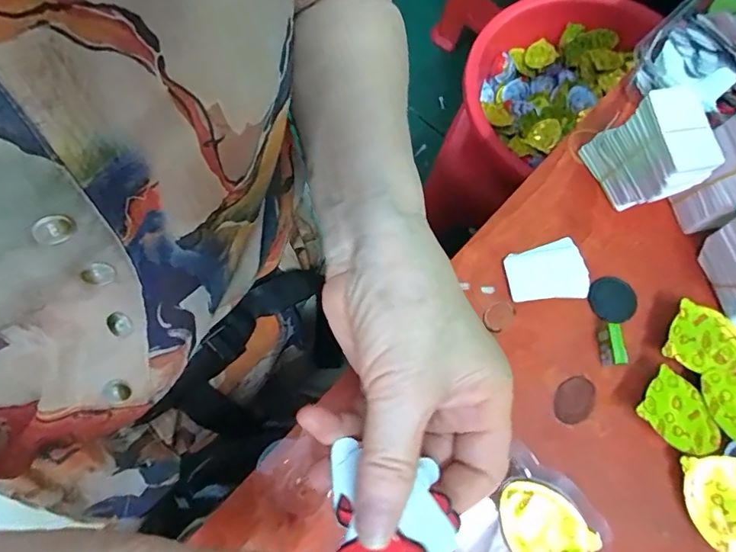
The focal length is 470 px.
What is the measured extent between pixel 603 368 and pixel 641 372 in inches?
0.88

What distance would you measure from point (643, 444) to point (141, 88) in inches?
12.59

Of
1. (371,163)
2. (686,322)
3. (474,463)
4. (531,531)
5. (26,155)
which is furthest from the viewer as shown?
(686,322)

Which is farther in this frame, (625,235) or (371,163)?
(625,235)

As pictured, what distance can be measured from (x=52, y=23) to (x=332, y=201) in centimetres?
12.2

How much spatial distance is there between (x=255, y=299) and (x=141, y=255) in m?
0.126

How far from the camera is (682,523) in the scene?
0.261 meters

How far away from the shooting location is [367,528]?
6.80 inches

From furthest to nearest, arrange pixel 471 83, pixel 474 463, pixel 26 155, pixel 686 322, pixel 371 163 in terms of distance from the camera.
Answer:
pixel 471 83 → pixel 686 322 → pixel 371 163 → pixel 474 463 → pixel 26 155

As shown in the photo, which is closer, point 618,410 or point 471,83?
point 618,410

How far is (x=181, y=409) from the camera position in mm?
306

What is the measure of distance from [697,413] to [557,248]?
129 mm

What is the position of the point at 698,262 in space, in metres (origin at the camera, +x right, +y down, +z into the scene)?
(0.228, -0.009, 0.312)

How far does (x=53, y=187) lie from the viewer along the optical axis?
16.4 cm

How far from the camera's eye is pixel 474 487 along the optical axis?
7.50 inches

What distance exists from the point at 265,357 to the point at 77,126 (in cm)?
21.9

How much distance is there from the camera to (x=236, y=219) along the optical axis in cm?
21.2

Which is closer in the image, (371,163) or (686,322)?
(371,163)

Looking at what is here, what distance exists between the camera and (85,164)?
0.168 m

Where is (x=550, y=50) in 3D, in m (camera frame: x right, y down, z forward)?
(0.266, -0.327, 0.666)

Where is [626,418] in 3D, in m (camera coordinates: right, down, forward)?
(0.161, 0.089, 0.283)

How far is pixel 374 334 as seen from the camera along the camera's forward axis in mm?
182

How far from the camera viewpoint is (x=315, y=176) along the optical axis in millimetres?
247
